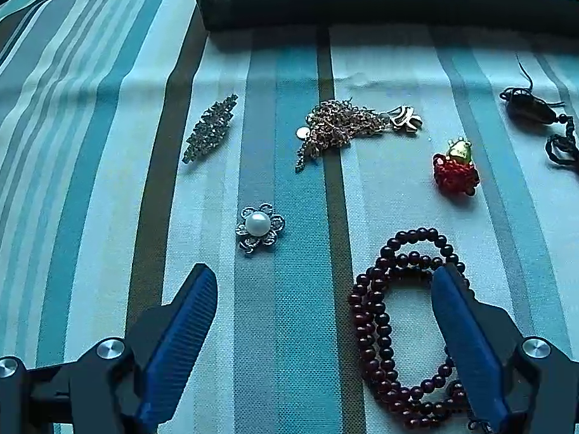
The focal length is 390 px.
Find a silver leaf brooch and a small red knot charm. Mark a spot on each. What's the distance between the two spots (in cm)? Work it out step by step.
Silver leaf brooch: at (212, 129), depth ~ 19.2 cm
Small red knot charm: at (456, 170), depth ~ 16.9 cm
Offset across the image ~ 11.8 cm
Depth offset = 19.2 - 16.9 = 2.3 cm
Straight-line distance = sqrt(offset across the image**2 + depth offset**2) = sqrt(11.8**2 + 2.3**2) = 12.0 cm
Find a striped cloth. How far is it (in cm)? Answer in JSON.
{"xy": [72, 157], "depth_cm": 19.3}
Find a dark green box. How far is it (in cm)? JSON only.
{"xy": [408, 8], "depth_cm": 23.7}
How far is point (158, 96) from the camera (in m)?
0.214
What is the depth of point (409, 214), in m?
0.172
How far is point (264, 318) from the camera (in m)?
0.148
